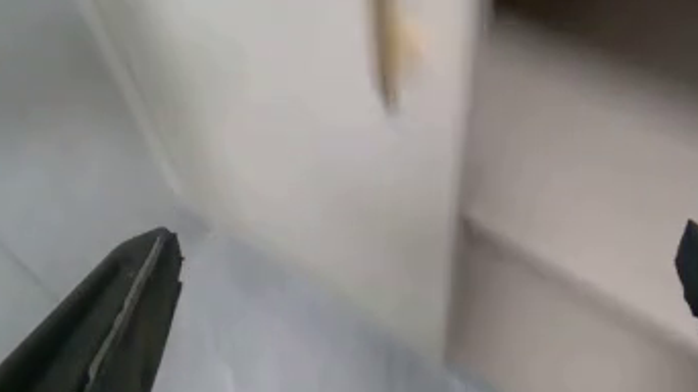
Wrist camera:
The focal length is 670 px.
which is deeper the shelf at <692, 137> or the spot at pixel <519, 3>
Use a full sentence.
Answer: Given the shelf at <692, 137> and the spot at pixel <519, 3>, the farther one from the lens is the spot at pixel <519, 3>.
